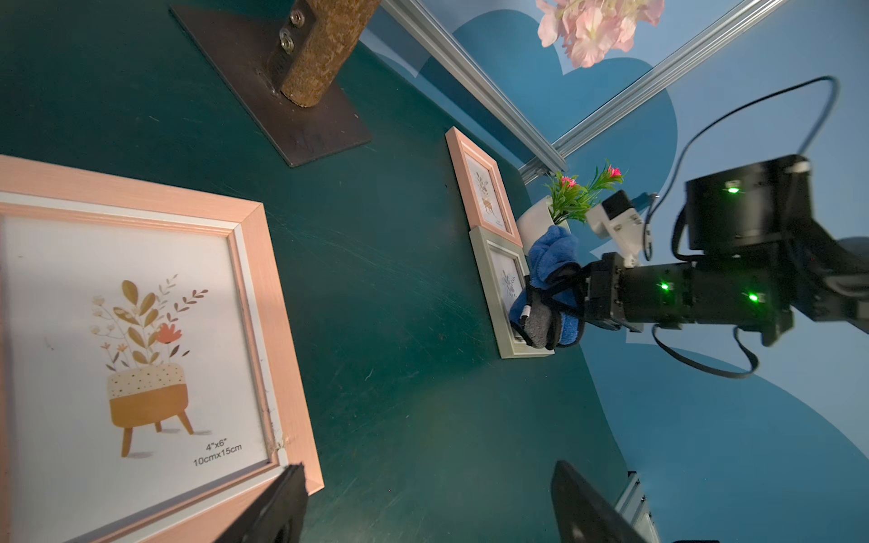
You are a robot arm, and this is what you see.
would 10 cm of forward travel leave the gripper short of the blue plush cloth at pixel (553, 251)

Yes.

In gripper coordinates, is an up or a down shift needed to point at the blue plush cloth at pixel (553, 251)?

Down.

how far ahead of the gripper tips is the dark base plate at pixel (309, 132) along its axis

~10.2 in.

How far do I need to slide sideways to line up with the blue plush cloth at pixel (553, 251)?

5.9 in right.

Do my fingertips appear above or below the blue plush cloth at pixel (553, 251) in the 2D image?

Below.

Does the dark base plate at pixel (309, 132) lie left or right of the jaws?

Left.

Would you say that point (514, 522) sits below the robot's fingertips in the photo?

Yes.

